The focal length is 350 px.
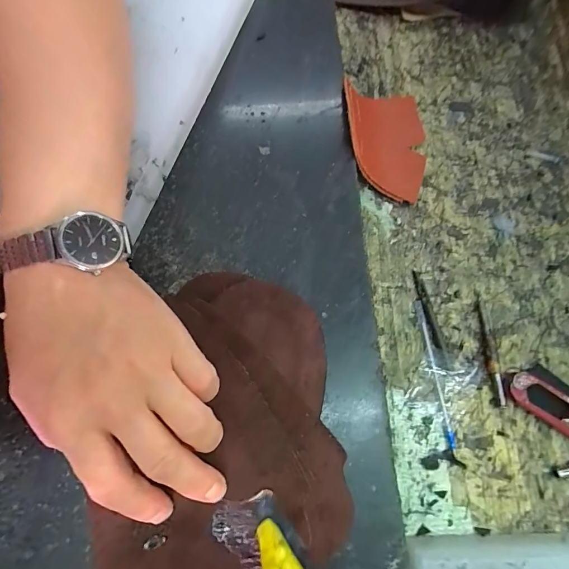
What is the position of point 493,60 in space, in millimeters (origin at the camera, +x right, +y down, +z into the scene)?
(189, -203, 321)

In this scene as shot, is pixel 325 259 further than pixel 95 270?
Yes

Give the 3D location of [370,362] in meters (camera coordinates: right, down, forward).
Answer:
(0.054, 0.049, 0.222)

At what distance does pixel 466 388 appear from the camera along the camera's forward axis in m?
0.242

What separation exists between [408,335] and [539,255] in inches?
4.77

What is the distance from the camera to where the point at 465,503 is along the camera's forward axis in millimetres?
225

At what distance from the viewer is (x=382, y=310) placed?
0.259 meters

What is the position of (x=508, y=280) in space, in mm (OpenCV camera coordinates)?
(166, -3, 263)

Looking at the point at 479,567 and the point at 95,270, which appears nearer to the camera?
the point at 95,270

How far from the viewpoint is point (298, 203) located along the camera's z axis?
0.250m

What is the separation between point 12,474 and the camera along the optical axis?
20.1 cm

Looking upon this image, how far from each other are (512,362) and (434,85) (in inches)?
9.46

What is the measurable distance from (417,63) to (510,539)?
0.369 metres

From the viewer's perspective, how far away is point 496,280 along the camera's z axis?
0.864ft

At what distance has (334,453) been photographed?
191 millimetres

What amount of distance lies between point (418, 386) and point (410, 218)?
4.97 inches

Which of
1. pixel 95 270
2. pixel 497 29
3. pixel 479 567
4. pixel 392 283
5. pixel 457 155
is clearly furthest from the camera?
pixel 497 29

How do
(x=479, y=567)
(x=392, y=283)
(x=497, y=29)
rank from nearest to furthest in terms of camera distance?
(x=479, y=567), (x=392, y=283), (x=497, y=29)

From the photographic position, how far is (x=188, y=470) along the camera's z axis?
16.6 cm

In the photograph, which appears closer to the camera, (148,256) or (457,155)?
(148,256)

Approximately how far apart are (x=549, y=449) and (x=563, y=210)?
179mm

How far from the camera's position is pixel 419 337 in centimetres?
25.2

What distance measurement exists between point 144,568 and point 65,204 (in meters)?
0.183
